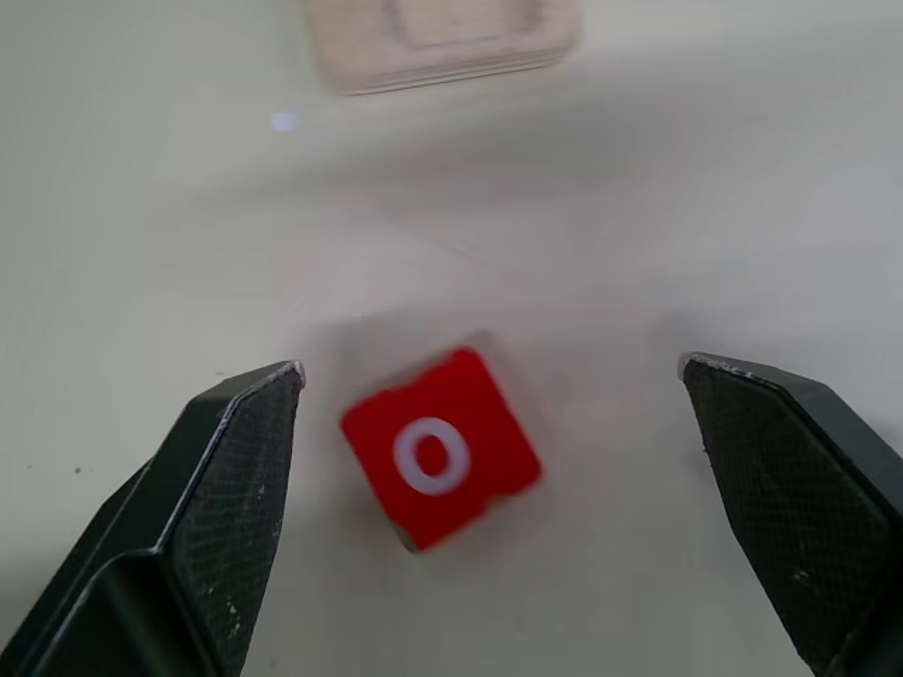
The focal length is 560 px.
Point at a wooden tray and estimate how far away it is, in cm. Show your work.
Location: (440, 40)
Edge pixels: (312, 47), (572, 47)
Apparent size = 572 - 312 = 260 px
True size ≈ 5.7 cm
Distance from the camera = focal length × true size / apparent size = 560 × 5.7 / 260 = 12.3 cm
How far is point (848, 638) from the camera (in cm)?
6.1
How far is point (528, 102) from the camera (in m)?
0.12
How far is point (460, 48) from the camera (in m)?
0.12
